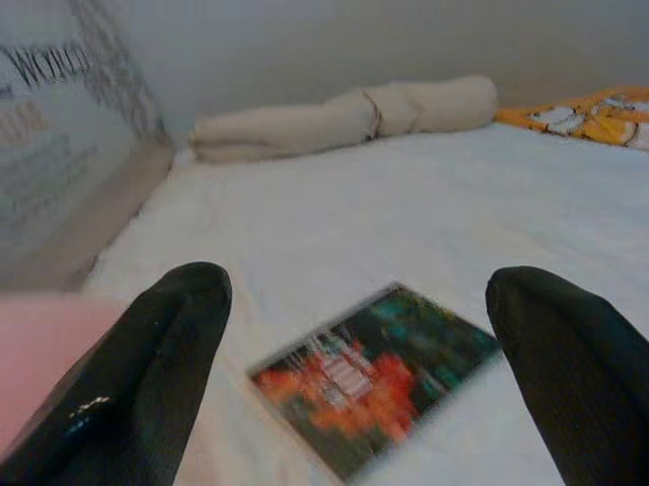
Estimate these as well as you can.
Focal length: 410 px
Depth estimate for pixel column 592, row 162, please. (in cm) Pixel column 592, row 162 sits 82.8 centimeters from the camera.
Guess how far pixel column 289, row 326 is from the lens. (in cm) Measured from the camera, pixel column 289, row 326 is 45.2 centimeters away.
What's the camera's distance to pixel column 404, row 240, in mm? Pixel column 404, row 240 sits 607 millimeters from the camera.
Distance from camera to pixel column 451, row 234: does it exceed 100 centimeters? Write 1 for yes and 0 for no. 0
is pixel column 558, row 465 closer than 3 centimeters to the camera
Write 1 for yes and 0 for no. 0
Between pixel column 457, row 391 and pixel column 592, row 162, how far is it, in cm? The actual distance between pixel column 592, row 162 and pixel column 457, row 391 is close to 69.6 centimeters.
